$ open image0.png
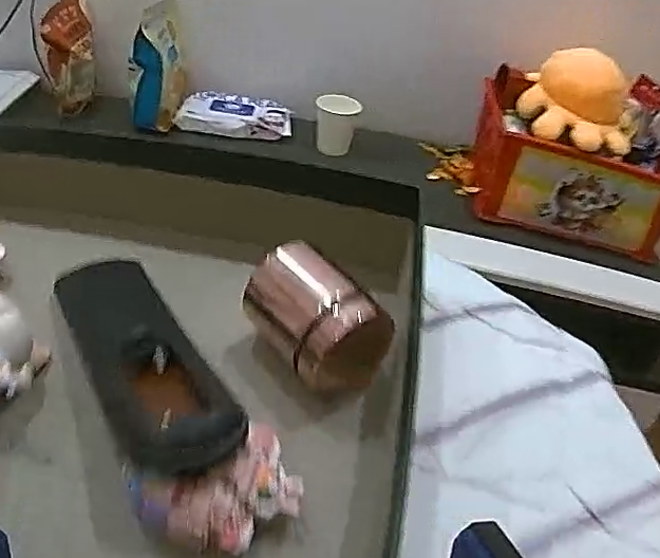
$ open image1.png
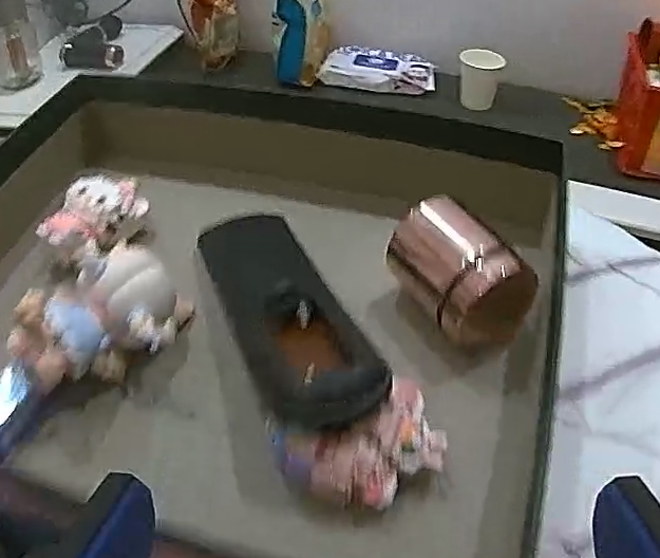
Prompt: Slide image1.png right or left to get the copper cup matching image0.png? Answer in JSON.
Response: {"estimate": "left"}

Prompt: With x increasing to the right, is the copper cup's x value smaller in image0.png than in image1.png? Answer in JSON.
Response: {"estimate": "yes"}

